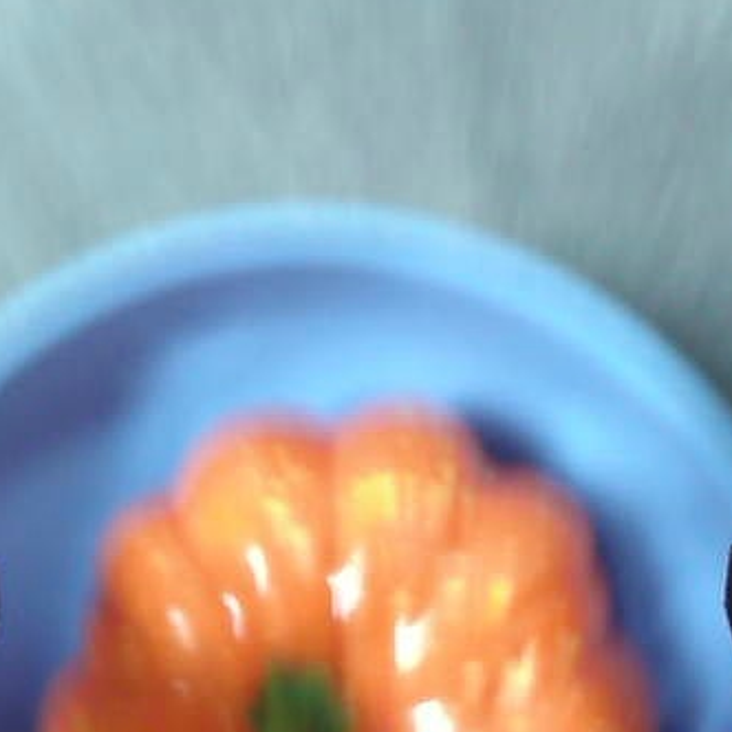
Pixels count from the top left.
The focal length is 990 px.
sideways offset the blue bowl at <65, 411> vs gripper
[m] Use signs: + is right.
-0.045

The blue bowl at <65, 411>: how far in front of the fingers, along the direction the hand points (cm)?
3.2

